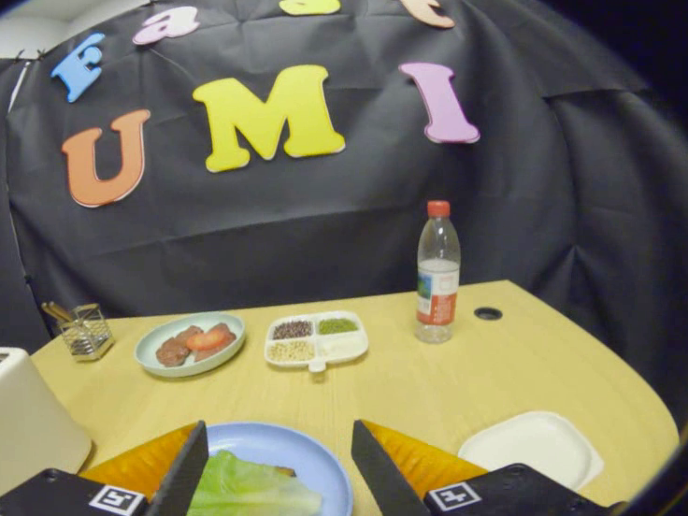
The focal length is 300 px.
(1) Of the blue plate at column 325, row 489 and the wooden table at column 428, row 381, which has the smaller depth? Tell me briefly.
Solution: The blue plate, I think.
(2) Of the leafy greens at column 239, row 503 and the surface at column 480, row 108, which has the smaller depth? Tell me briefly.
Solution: The leafy greens at column 239, row 503, I think.
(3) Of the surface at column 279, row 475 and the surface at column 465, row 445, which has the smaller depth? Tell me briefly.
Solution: The surface at column 279, row 475, I think.
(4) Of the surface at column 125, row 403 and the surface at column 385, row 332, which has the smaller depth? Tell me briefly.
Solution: The surface at column 125, row 403, I think.
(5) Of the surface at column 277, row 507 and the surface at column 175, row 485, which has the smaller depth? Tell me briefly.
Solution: The surface at column 175, row 485, I think.
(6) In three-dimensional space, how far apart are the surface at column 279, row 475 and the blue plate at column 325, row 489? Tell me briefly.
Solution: Looks like 0.042 m.
